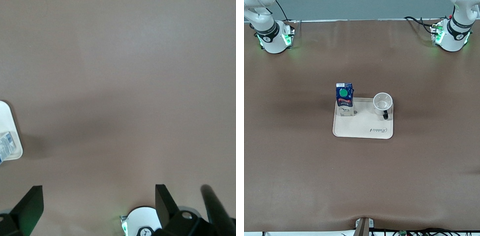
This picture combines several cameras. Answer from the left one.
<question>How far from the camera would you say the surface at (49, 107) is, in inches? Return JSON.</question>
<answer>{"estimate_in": 25.0}</answer>
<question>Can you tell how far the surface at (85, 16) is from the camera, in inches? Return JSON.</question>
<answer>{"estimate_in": 21.7}</answer>
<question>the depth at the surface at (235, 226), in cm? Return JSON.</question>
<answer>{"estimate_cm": 9.4}</answer>
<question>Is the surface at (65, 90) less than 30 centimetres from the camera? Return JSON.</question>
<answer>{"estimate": false}</answer>
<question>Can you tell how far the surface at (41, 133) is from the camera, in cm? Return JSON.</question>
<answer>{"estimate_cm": 66.3}</answer>
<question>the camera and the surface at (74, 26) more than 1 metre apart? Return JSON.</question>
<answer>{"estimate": false}</answer>
